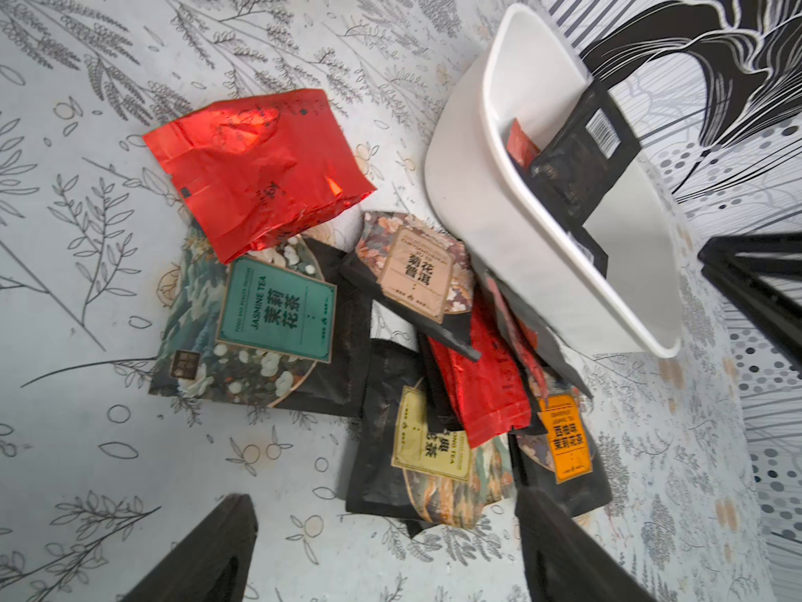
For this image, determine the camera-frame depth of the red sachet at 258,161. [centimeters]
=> About 14.6 centimeters
